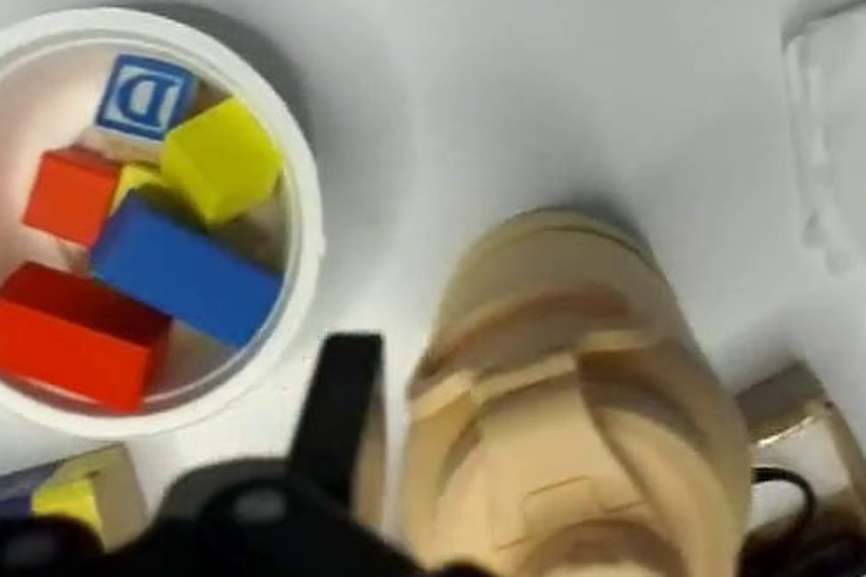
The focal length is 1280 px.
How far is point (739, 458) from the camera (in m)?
0.306
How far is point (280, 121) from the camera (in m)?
0.450
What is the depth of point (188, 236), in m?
0.452
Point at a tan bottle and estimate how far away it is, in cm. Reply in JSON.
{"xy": [576, 464], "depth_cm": 27.5}
